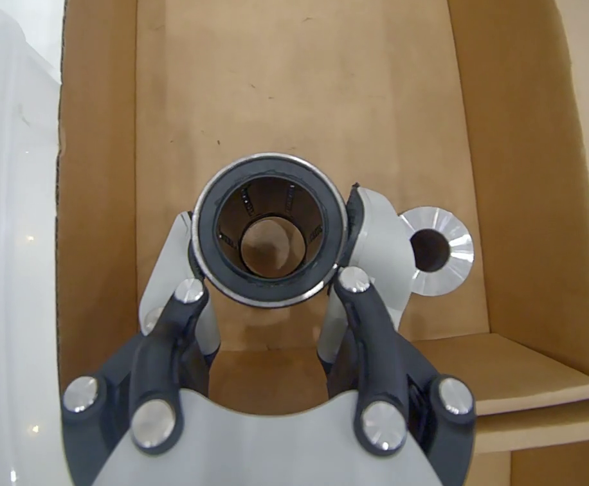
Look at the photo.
The camera depth at the black cylindrical bearing at (269,229) is 17.9 cm.
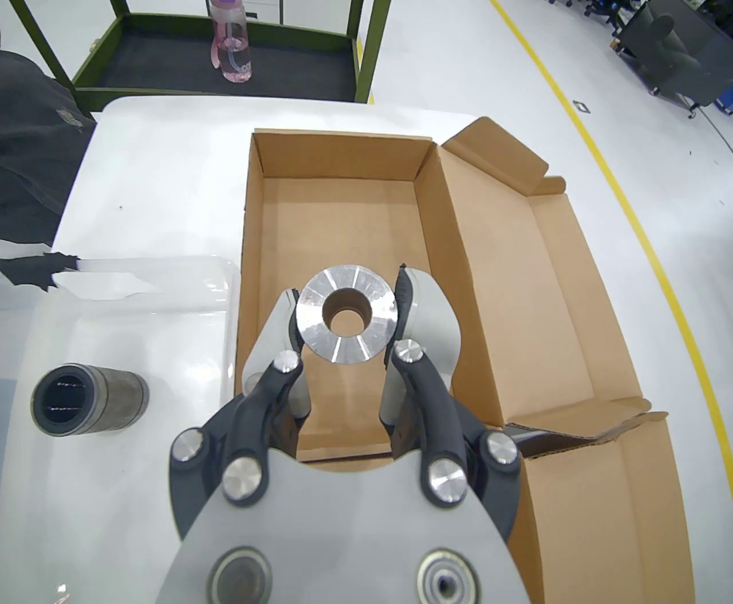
The camera depth at the point at (625,95) is 198.9 cm.
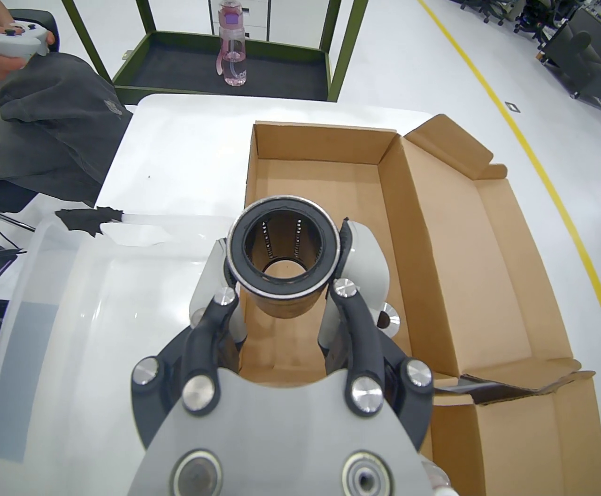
The camera depth at the black scrap at (85,219) is 20.7 cm.
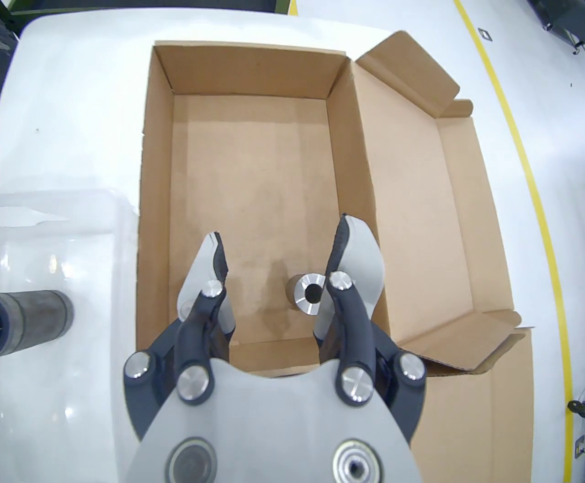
The camera depth at the point at (178,56) is 22.2 cm.
